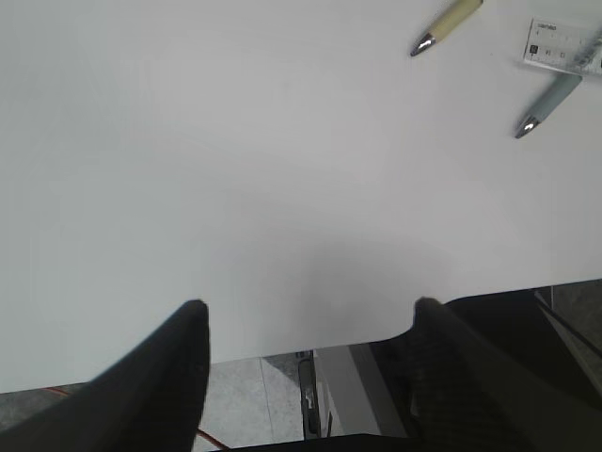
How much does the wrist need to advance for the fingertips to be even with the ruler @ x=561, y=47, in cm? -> About 23.5cm.
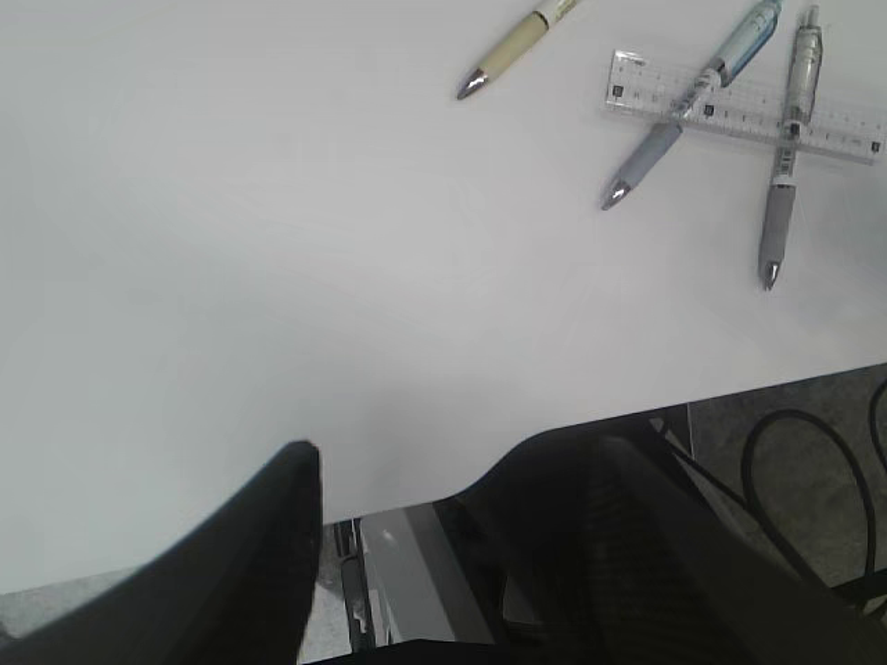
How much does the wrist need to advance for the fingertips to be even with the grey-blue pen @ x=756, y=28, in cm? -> About 28.3cm.
